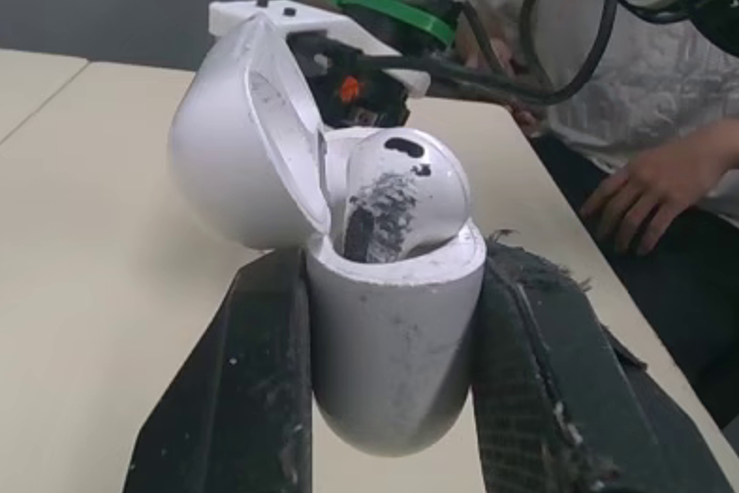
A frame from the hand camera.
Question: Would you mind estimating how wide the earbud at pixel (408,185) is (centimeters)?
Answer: 1.4 centimeters

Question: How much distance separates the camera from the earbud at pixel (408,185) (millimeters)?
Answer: 83 millimeters

